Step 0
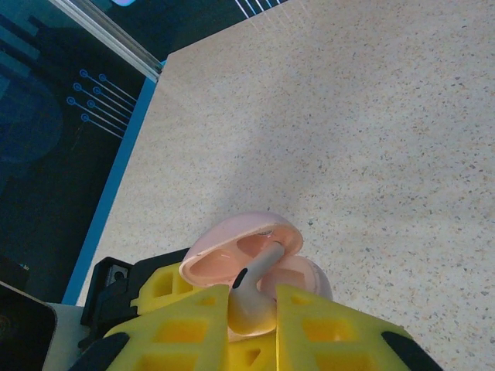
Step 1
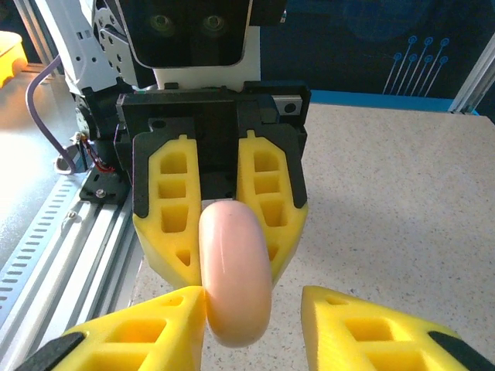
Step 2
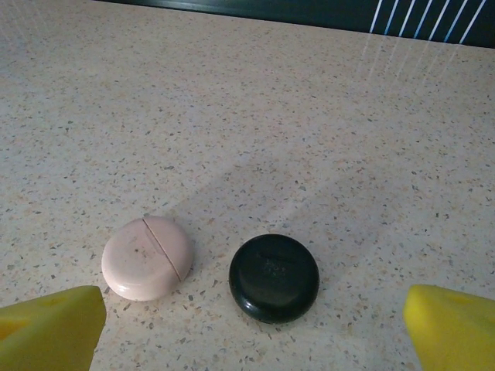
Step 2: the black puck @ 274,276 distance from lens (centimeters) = 15.6
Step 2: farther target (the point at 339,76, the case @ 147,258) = point at 339,76
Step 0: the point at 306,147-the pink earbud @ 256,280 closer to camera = pink earbud @ 256,280
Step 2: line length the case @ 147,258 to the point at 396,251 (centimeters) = 15.1
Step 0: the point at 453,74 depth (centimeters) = 32.4
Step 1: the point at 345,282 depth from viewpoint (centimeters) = 39.9
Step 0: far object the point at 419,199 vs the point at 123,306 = point at 419,199
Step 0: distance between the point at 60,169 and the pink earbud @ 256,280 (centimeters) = 68.1
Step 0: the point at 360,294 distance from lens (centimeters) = 29.4
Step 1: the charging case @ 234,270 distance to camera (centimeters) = 9.0
